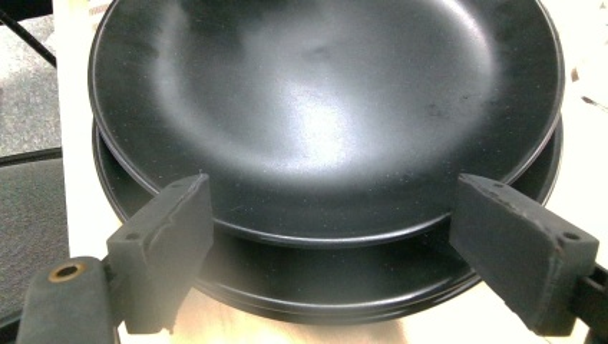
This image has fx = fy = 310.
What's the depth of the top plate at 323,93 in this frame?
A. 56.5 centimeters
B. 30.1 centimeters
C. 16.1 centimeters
C.
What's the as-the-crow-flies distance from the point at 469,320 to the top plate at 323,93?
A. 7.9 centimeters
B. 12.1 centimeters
B.
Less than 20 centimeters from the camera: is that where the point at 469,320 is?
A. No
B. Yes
B.
